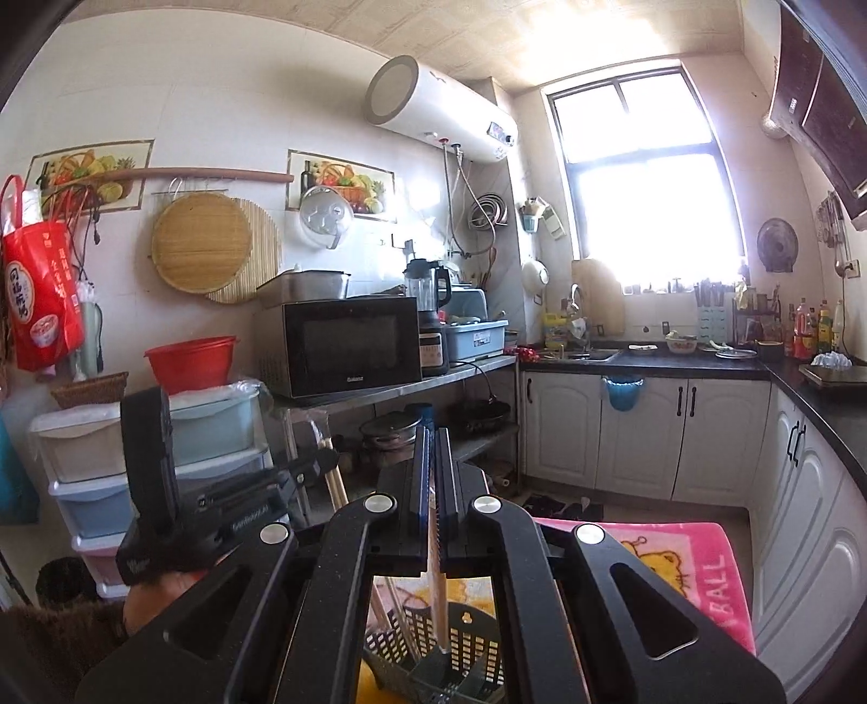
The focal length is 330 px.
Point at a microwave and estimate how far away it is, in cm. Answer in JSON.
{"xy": [314, 348], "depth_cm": 87.1}
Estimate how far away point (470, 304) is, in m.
1.701
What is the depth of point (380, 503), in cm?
8.0
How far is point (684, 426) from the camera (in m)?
1.089
